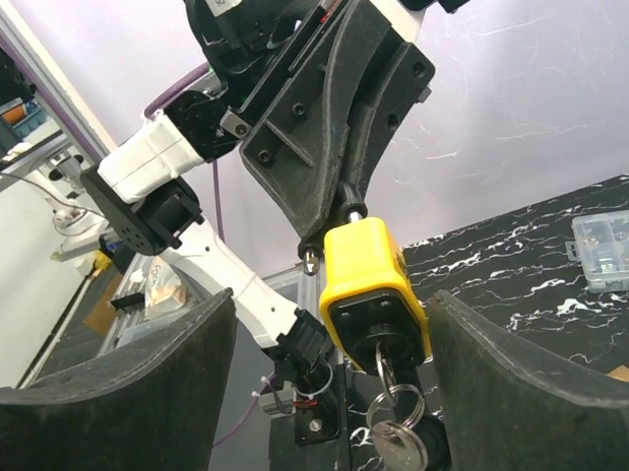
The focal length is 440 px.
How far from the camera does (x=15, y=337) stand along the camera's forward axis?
2406mm

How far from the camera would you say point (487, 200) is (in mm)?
853

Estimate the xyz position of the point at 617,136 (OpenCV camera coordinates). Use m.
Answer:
(0.560, -0.183, 0.782)

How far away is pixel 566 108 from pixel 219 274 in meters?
0.654

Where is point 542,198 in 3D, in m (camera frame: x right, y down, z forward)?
(0.439, -0.071, 0.825)

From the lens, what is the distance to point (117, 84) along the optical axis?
734 millimetres

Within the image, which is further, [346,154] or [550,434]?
[346,154]

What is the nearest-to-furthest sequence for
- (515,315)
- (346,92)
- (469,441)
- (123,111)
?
(469,441)
(346,92)
(515,315)
(123,111)

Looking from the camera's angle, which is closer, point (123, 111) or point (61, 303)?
point (123, 111)

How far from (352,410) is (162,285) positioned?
572mm

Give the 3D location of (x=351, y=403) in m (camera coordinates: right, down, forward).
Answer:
(0.055, 0.252, 0.653)

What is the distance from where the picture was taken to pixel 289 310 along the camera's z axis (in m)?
0.616

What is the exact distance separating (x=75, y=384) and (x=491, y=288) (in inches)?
28.36

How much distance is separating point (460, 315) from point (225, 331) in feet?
0.225

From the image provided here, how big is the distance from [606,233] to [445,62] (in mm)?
373

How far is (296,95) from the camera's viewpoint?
0.224 metres

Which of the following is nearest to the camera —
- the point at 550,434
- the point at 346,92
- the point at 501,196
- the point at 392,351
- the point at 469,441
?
the point at 550,434

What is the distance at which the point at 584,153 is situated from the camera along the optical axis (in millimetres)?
802

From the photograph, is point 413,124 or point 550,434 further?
point 413,124

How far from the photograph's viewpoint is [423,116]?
0.769m

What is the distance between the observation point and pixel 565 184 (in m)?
0.818

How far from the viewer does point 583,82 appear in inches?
28.58

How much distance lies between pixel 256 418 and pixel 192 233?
331 millimetres
